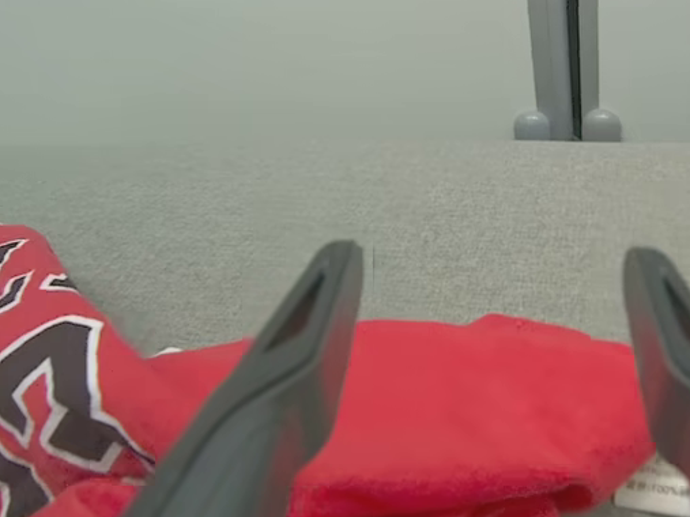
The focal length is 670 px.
Input: How far is the spot at [460, 471] to the spot at [569, 290]? Give it in m. Leave out the unit.
Output: 0.124
Input: What depth would a depth sensor at the camera report for the spot at [460, 471]? Give it in m. Leave out the unit.
Output: 0.150
Input: Let me know the depth of the spot at [98, 217]. Give it in m. Leave out the unit.
Output: 0.399
